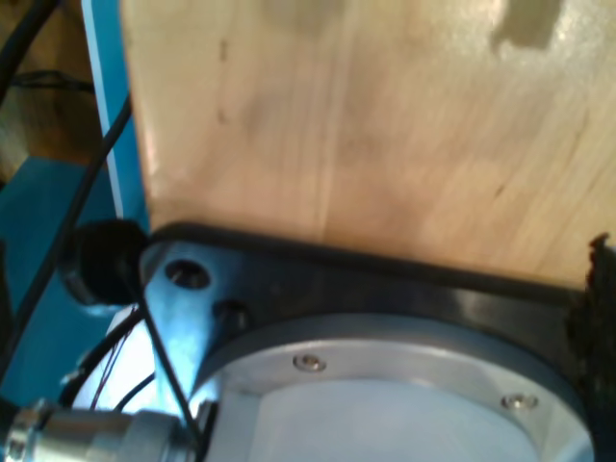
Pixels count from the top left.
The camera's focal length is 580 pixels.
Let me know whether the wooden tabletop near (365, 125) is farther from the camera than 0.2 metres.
No
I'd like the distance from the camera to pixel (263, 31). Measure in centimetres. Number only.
9.9
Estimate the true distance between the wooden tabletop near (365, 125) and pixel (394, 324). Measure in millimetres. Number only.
52
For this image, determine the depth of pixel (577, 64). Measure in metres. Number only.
0.095
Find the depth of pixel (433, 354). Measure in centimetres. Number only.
14.0
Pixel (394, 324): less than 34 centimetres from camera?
Yes
